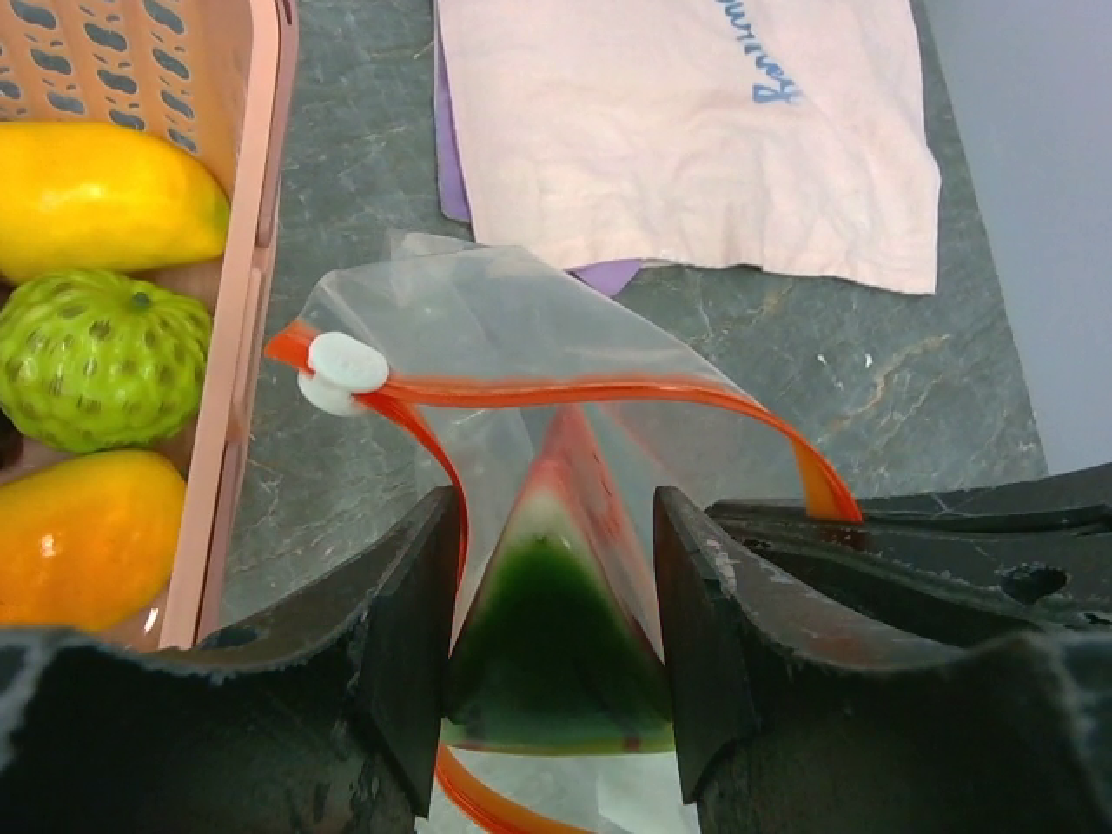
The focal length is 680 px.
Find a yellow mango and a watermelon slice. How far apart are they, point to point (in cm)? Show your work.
Yellow mango: at (96, 191), depth ≈ 26.4 cm
Watermelon slice: at (560, 671), depth ≈ 13.2 cm
Offset in the image plane ≈ 23.0 cm
Depth offset = 26.4 - 13.2 = 13.2 cm
Straight-line distance = sqrt(offset in the image plane^2 + depth offset^2) = sqrt(23.0^2 + 13.2^2) = 26.5 cm
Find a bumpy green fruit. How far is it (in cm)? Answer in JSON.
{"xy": [96, 357], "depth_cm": 24.1}
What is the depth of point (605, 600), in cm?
13.4
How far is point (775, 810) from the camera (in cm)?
7.1
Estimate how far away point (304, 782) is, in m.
0.063
